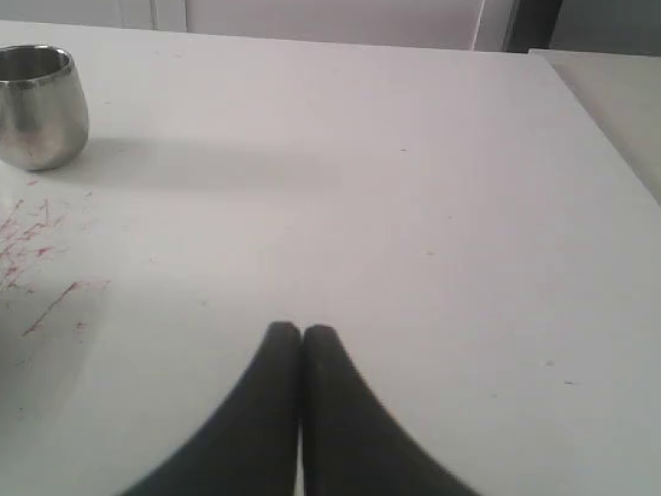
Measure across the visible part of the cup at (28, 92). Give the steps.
Actual size ≈ 9.9 cm
Edges: (20, 45), (42, 170)
Size in the image = √((42 - 20)² + (170 - 45)²) = 127 px
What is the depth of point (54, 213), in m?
0.407
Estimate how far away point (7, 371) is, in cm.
29.8
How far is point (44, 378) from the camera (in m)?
0.296
